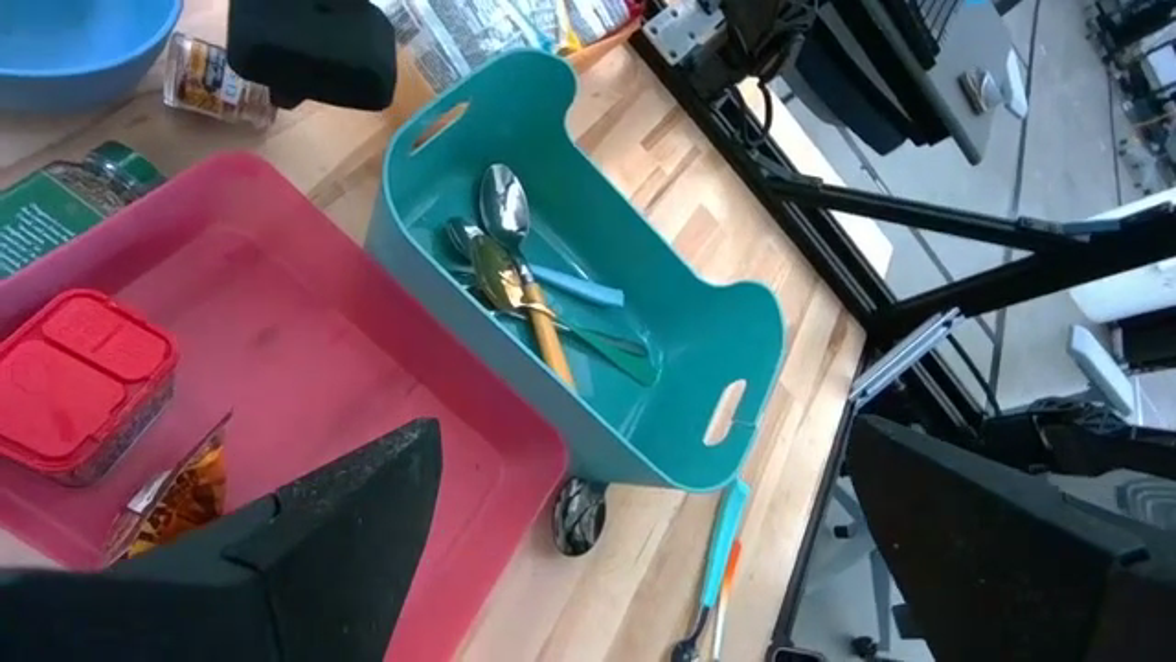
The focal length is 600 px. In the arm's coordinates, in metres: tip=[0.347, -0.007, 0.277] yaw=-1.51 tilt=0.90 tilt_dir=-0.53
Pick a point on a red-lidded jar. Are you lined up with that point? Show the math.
Red-lidded jar: at (83, 370)
Going straight down, the gripper lands at: (321, 521)
Error right in the image ≈ -0.110 m
Error up in the image ≈ 0.048 m
Image right, in the arm's axes = (cos(yaw), sin(yaw)) = (cos(-1.51), sin(-1.51)) = (0.061, -0.998)
Image up, in the arm's axes = (-sin(yaw), cos(yaw)) = (0.998, 0.061)
Move = error right × image right + error up × image up = -0.110 × (0.061, -0.998) + 0.048 × (0.998, 0.061) = (0.041, 0.113) m
Goal = tip + move = (0.347, -0.007) + (0.041, 0.113) = (0.388, 0.106) m
Length of the move = √(0.041² + 0.113²) = 0.120 m
Lined up (within 0.02 m)? 0.120 ≥ 0.02, so no
